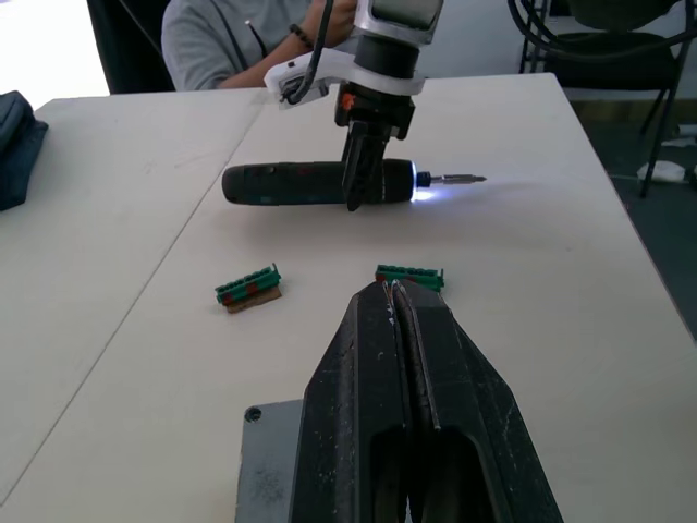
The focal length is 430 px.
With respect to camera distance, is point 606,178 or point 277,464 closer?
point 277,464

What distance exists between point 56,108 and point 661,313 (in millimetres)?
803

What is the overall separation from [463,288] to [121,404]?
233 mm

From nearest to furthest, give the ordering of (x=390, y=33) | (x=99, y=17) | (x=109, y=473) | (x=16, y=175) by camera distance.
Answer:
1. (x=109, y=473)
2. (x=390, y=33)
3. (x=16, y=175)
4. (x=99, y=17)

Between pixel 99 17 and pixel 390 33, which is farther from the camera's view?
pixel 99 17

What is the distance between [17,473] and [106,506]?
0.063 m

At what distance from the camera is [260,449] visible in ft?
0.573

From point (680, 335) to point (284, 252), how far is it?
0.896 ft

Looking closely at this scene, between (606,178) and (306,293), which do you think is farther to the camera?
(606,178)

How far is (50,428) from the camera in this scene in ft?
0.826

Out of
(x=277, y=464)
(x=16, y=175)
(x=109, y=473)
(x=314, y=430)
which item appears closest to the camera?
(x=314, y=430)

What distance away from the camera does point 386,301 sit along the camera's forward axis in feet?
0.264

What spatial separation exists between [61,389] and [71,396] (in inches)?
0.44

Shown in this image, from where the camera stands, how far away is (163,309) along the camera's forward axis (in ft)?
1.029

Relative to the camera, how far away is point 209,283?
32.8 centimetres

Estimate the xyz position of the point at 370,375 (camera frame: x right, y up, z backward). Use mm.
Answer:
(3, -17, -63)

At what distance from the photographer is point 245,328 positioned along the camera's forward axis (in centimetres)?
29.3

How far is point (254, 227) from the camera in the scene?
37.2 centimetres

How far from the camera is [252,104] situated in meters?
0.586

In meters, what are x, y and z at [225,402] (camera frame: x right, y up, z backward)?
(-0.073, -0.083, -0.251)

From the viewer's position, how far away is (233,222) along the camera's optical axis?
0.382 m

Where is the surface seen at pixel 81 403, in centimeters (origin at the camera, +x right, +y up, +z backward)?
(-16.8, -8.9, -26.2)

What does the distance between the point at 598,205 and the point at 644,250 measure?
5.6 cm
